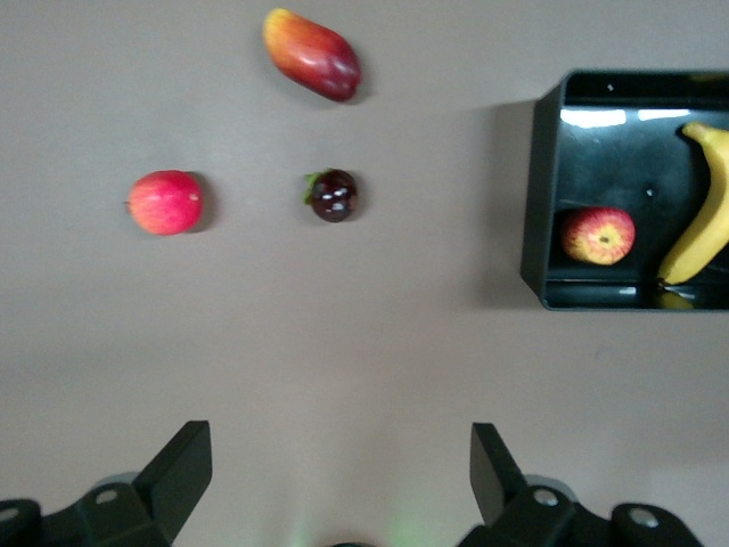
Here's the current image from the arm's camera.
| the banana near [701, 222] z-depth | 20.6 inches. |
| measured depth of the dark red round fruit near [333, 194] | 19.7 inches. |
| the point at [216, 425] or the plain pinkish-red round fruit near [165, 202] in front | The plain pinkish-red round fruit near [165, 202]. |
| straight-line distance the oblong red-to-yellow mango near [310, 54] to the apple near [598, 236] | 14.6 inches. |
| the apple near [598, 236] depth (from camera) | 19.3 inches. |
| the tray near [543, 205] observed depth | 18.5 inches. |
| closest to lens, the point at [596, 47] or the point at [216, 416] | The point at [596, 47]. |
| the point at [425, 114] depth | 20.7 inches. |
